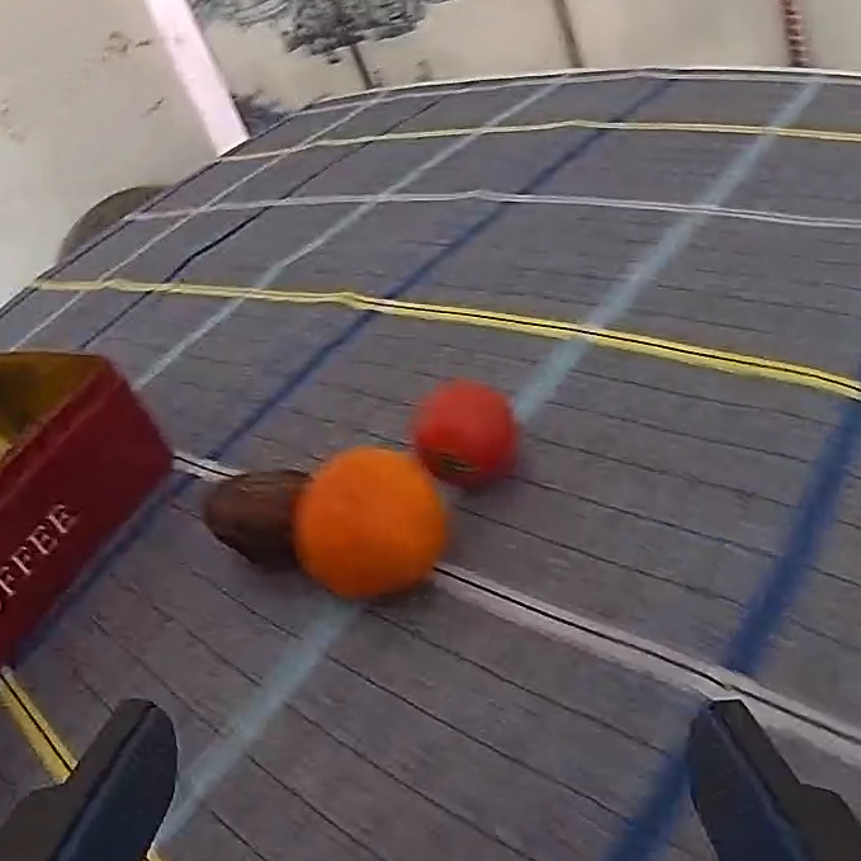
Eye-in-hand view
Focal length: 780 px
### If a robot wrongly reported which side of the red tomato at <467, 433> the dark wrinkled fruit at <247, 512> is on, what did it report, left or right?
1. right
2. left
1.

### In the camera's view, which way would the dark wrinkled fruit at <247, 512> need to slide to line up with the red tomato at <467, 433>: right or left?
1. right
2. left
1.

